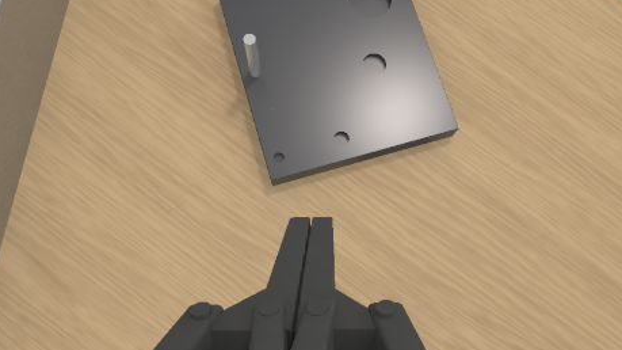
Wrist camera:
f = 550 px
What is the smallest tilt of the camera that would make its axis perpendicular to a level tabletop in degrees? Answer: Approximately 14°
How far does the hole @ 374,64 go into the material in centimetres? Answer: Approximately 0.5 cm
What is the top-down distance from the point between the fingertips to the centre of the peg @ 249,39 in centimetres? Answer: Approximately 15.7 cm
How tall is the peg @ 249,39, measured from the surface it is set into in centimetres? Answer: Approximately 5.2 cm
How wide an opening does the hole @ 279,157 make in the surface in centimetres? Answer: Approximately 0.8 cm
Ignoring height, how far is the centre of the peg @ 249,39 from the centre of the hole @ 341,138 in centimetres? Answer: Approximately 8.2 cm
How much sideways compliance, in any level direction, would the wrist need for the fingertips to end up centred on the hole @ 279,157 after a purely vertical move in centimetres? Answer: Approximately 8.8 cm
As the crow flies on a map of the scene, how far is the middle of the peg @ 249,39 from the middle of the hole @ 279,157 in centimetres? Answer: Approximately 6.8 cm
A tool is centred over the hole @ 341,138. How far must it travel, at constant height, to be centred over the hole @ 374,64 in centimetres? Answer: Approximately 6.6 cm
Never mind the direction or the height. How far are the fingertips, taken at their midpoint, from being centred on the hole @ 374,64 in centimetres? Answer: Approximately 17.0 cm
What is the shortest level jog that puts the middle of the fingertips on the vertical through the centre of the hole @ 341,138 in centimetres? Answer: Approximately 10.5 cm
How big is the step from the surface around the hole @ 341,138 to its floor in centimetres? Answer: Approximately 0.5 cm
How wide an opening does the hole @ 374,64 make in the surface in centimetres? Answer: Approximately 1.8 cm
